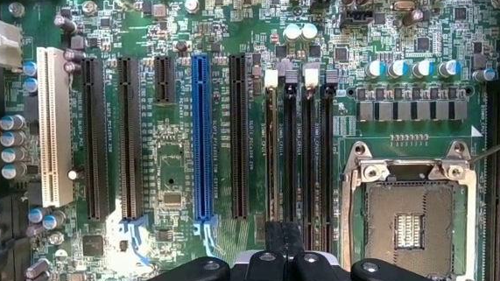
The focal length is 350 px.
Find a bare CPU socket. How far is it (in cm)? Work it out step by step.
Pixel: (409, 218)
Edges: (341, 217), (475, 216)
Span in the image = √((475 − 341)² + (217 − 216)²) = 134 px
Physical span ≈ 7.8 cm
Depth = focal length × physical span ÷ span in the image = 350 × 7.8 ÷ 134 = 20.4 cm
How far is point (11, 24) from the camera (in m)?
0.197
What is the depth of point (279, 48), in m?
0.195
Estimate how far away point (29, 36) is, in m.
0.197
